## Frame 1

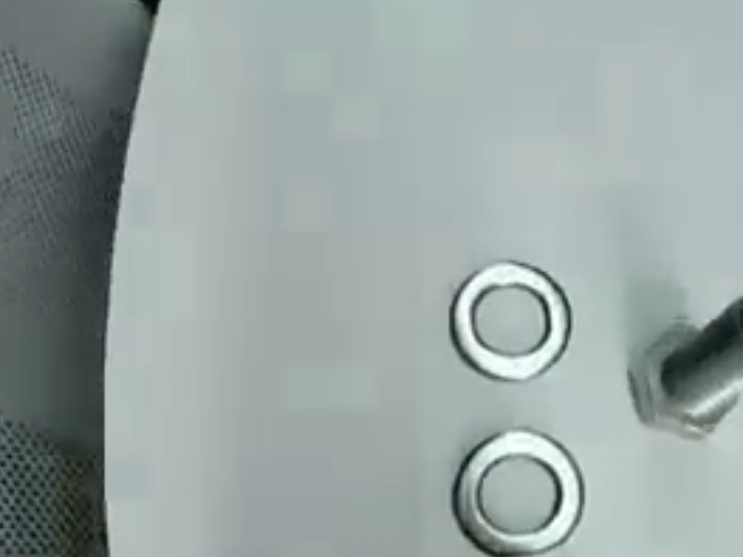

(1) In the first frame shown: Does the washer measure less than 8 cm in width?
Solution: yes
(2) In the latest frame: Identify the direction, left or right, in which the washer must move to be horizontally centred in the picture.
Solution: left
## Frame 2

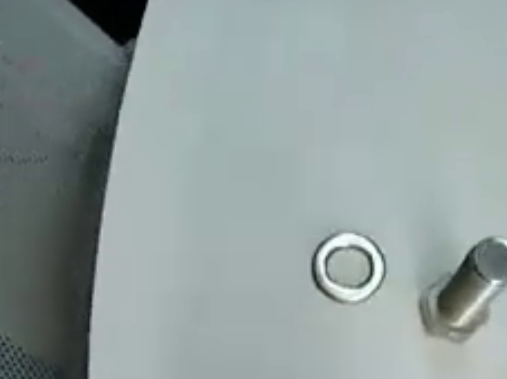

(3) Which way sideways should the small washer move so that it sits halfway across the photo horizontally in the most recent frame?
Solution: left
